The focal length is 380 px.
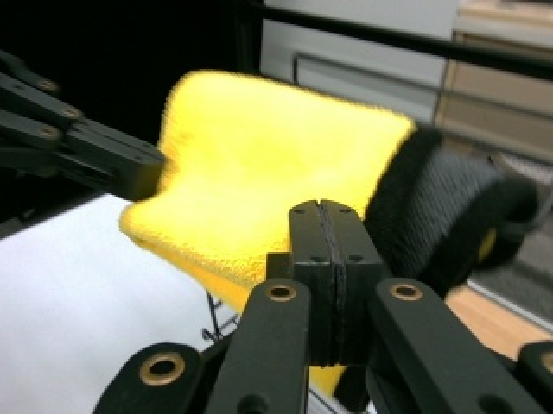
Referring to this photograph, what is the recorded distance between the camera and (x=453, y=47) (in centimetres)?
90.8

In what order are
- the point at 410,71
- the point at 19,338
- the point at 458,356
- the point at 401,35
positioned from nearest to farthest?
1. the point at 458,356
2. the point at 19,338
3. the point at 401,35
4. the point at 410,71

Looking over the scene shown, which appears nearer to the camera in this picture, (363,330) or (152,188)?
(363,330)

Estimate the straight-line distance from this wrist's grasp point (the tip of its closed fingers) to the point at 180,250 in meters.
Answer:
0.068

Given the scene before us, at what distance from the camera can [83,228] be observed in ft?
1.728

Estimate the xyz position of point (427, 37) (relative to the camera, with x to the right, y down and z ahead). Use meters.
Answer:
(0.390, -0.440, 0.953)

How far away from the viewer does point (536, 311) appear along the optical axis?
113.2 centimetres

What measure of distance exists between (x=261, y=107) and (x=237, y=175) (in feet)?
0.107

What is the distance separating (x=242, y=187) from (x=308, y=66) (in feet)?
5.311

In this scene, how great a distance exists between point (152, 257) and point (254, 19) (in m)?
1.260

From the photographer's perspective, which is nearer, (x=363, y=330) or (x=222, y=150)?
(x=363, y=330)

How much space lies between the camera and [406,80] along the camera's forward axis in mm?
1363

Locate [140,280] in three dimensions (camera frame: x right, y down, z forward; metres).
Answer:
(-0.161, 0.087, 0.451)

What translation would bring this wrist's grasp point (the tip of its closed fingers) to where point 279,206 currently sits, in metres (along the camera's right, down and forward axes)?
(-0.011, -0.007, 0.038)

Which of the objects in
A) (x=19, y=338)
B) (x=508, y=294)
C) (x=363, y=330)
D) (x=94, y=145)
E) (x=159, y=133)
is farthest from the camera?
(x=159, y=133)

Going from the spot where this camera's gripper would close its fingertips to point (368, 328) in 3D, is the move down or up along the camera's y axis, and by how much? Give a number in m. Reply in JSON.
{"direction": "down", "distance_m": 0.019}

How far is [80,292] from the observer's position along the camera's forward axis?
438 mm

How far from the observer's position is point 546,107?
1123mm

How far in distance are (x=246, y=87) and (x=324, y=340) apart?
0.134 meters

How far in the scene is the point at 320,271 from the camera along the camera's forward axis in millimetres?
77

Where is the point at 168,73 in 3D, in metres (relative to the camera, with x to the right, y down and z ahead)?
(-0.458, -0.570, 1.604)

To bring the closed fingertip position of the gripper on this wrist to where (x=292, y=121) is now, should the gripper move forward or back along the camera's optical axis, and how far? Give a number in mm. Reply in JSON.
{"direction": "forward", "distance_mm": 52}

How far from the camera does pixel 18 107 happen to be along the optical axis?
0.557 ft

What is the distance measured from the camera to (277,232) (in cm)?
14.0

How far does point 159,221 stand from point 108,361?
0.275 meters

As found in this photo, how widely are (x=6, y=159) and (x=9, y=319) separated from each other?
0.347 metres

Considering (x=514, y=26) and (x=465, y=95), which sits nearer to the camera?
(x=514, y=26)
